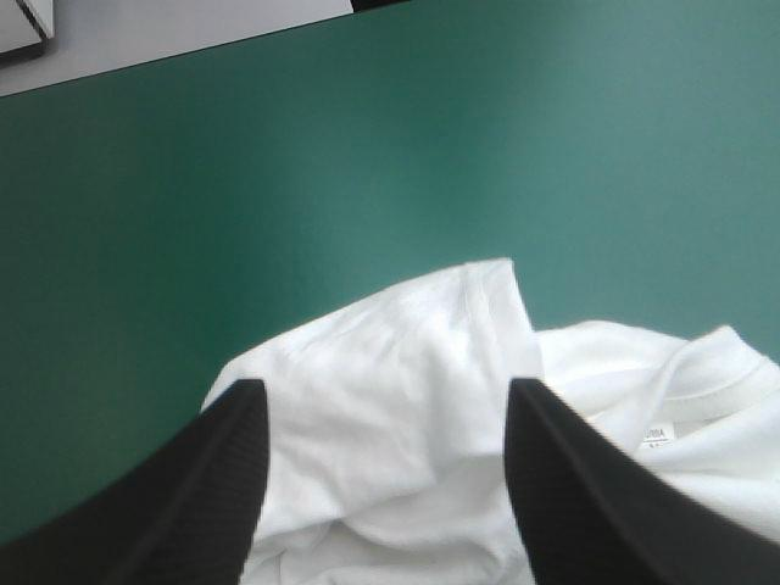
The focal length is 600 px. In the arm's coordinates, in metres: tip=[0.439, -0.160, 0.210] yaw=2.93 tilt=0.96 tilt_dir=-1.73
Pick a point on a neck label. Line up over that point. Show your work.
Neck label: pixel (657, 433)
Where the gripper would land: (418, 535)
Gap right in the image ≈ 0.096 m
Gap up in the image ≈ 0.036 m
Image right, in the arm's axes = (cos(yaw), sin(yaw)) = (cos(2.93), sin(2.93)) = (-0.978, 0.210)
Image up, in the arm's axes = (-sin(yaw), cos(yaw)) = (-0.210, -0.978)
Move = gap right × image right + gap up × image up = 0.096 × (-0.978, 0.210) + 0.036 × (-0.210, -0.978) = (-0.101, -0.015) m
Goal = tip + move = (0.439, -0.160) + (-0.101, -0.015) = (0.338, -0.175) m
Distance to move = √((-0.101)² + (-0.015)²) = 0.102 m
Lined up before the move (within 0.02 m)? 0.102 ≥ 0.02, so no
